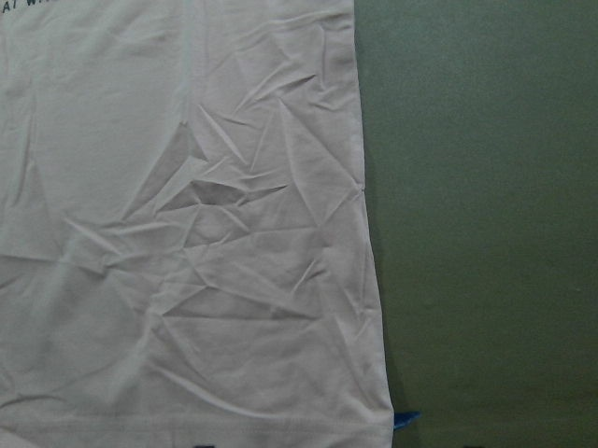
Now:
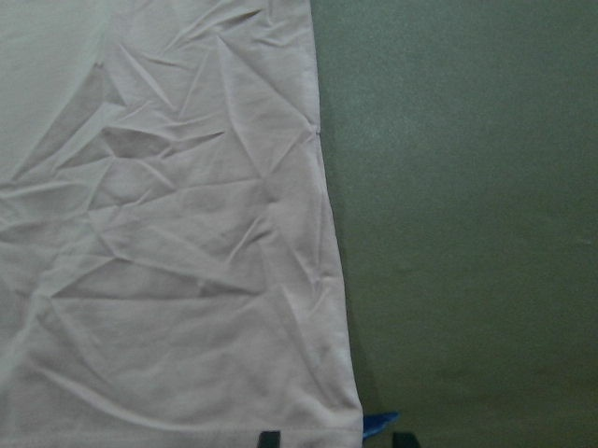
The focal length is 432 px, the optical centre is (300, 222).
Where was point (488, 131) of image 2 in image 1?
[503, 191]
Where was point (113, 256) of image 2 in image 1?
[205, 285]
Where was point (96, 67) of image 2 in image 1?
[182, 126]
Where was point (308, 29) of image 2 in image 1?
[355, 94]
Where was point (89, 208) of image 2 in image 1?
[184, 246]
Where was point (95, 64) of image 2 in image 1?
[181, 123]
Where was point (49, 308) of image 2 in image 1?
[160, 323]
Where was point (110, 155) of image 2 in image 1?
[198, 203]
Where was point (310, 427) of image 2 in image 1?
[355, 421]
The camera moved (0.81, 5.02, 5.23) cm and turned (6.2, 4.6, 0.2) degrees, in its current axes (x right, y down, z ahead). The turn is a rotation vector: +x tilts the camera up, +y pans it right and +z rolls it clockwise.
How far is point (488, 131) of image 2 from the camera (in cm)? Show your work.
In image 1: (503, 191)
Lens distortion: small
With the camera's turn undone = (503, 191) rotated by (-6.2, -4.6, -0.2) degrees = (462, 237)
Parallax in y = 237 - 131 = 106 px
Pixels from centre = 237 - 222 = 15 px
Depth = (focal length · move down - pixels from centre · move ahead) / parallax = (432 · 5.02 - 15 · 5.23) / 106 = (2168.64 - 78.45) / 106 = 2090.19 / 106 = 19.7 cm
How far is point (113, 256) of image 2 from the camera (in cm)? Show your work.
In image 1: (205, 285)
Lens distortion: small
With the camera's turn undone = (205, 285) rotated by (-6.2, -4.6, -0.2) degrees = (166, 336)
Parallax in y = 336 - 256 = 80 px
Pixels from centre = 336 - 222 = 114 px
Depth = (focal length · move down - pixels from centre · move ahead) / parallax = (432 · 5.02 - 114 · 5.23) / 80 = (2168.64 - 596.22) / 80 = 1572.42 / 80 = 19.7 cm
